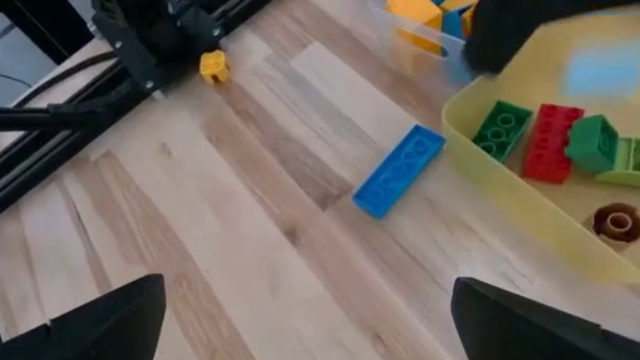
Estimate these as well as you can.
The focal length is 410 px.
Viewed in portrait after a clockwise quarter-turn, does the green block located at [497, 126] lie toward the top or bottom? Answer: bottom
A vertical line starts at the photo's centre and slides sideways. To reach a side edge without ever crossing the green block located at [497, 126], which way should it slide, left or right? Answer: left
